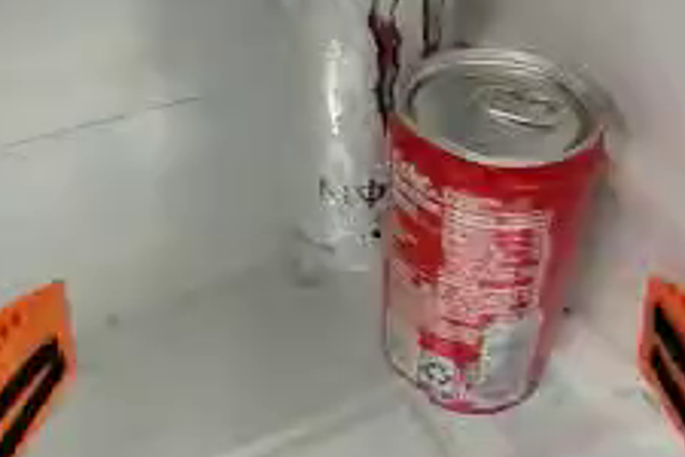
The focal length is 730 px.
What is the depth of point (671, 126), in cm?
19.4
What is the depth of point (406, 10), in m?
0.212
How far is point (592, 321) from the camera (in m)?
0.248
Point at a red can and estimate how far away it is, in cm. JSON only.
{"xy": [497, 135], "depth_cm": 18.3}
